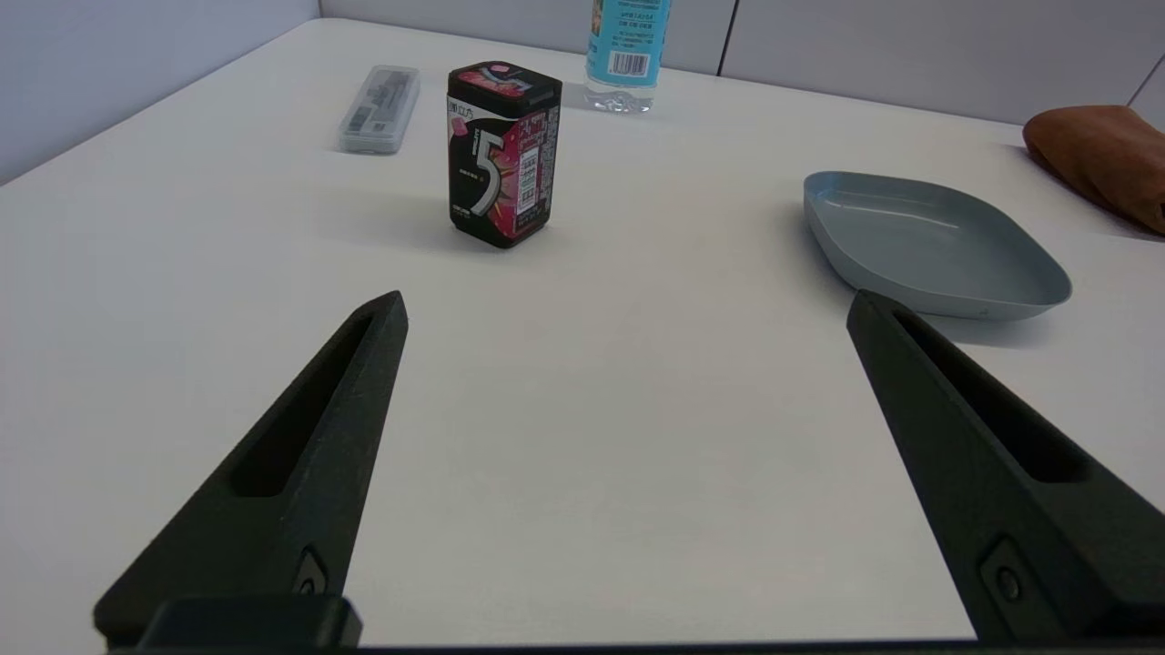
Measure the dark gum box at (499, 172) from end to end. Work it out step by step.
True span ≈ 8.9 cm
Edge pixels: (495, 245), (506, 62)
Apparent span = √((506 − 495)² + (245 − 62)²) = 183 px
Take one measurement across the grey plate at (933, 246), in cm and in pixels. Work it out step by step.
True span ≈ 14.0 cm
Edge pixels: (809, 230), (1063, 269)
Apparent span = √((1063 − 809)² + (269 − 230)²) = 257 px
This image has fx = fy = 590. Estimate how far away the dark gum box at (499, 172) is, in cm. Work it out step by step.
Distance from the camera = focal length × true span / apparent span = 590 × 8.9 / 183 = 28.7 cm
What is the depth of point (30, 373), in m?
0.214
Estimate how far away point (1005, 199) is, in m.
0.450
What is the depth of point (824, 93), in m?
0.599
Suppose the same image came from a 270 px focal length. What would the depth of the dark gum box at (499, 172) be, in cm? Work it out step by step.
Distance from the camera = focal length × true span / apparent span = 270 × 8.9 / 183 = 13.1 cm
